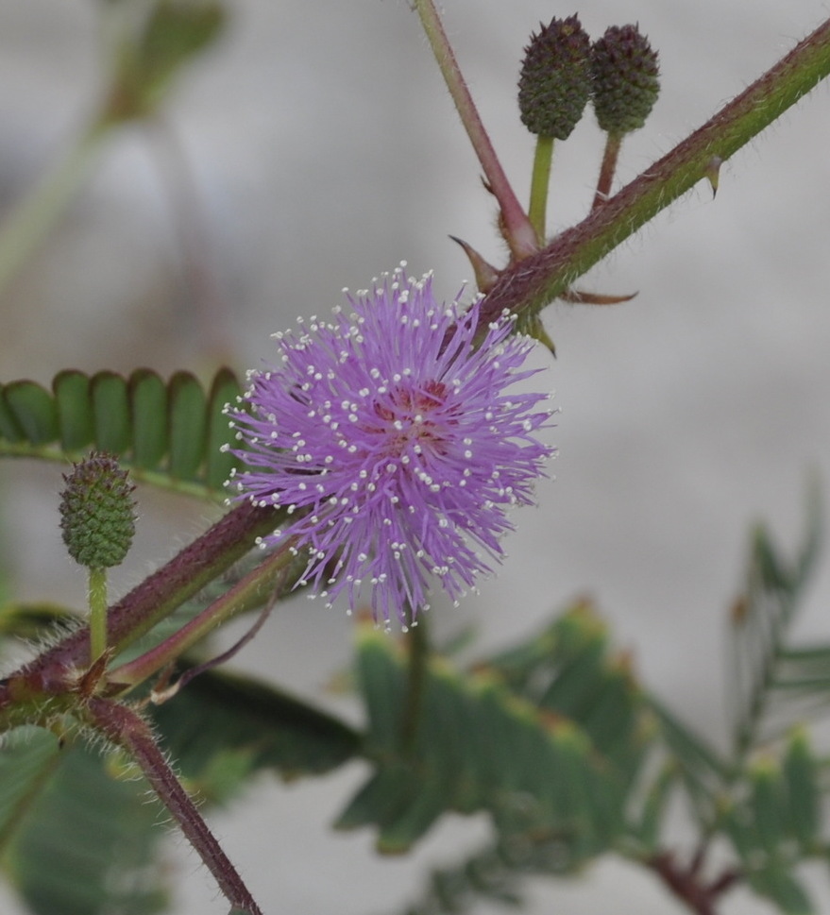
Need depth of the hairy stem at (153,596) from the camera.
(A) 10.5cm
(B) 6.7cm
(C) 4.3cm
A
How far off is the pair of green buds from whoever took this picture?
(A) 17.7cm
(B) 28.6cm
(C) 11.0cm
(D) 46.3cm
C
How wide is the hairy stem at (153,596), so I know how far to open the claw?
0.2cm.
How broad is the purple flower?
2.0cm.
